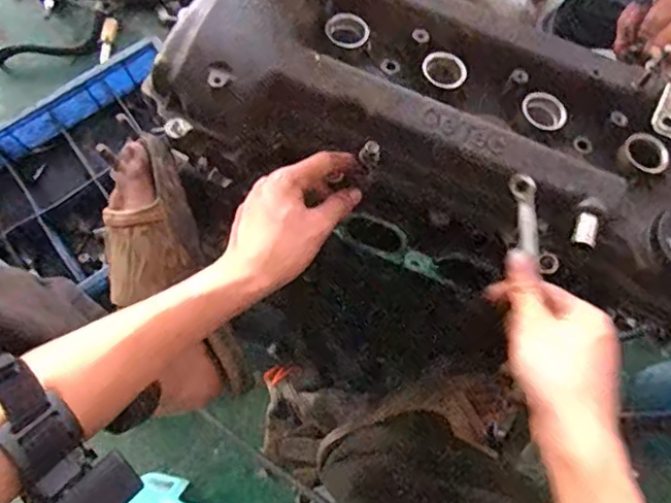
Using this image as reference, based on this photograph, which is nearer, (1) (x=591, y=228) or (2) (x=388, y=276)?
(1) (x=591, y=228)

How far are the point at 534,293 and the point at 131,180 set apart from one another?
33.8 cm

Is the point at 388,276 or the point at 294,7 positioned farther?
the point at 388,276

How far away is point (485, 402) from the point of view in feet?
2.425

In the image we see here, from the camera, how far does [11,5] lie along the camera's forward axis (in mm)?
1112

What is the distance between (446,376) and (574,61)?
1.357ft

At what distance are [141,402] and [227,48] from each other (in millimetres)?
290

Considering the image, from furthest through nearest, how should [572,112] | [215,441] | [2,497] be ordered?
[215,441], [572,112], [2,497]

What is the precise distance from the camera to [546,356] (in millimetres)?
379

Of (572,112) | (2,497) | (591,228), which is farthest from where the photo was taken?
(572,112)

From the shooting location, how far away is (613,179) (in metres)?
0.448

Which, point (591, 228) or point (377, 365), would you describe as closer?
point (591, 228)

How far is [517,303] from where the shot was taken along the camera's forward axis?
1.366ft

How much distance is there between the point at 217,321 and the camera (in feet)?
1.366

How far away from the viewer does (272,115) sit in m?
0.489

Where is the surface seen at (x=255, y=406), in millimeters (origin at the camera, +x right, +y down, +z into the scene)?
(-125, 240, 985)

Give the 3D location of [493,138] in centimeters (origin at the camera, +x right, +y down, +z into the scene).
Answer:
(12.2, -8.7, 46.2)

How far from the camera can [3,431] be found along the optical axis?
326 mm

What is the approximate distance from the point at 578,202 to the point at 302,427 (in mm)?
638

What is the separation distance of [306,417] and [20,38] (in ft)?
2.765

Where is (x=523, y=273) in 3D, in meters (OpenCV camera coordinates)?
(0.130, 0.015, 0.423)

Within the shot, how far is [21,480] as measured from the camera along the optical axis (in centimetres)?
33.4

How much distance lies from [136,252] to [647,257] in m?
0.400
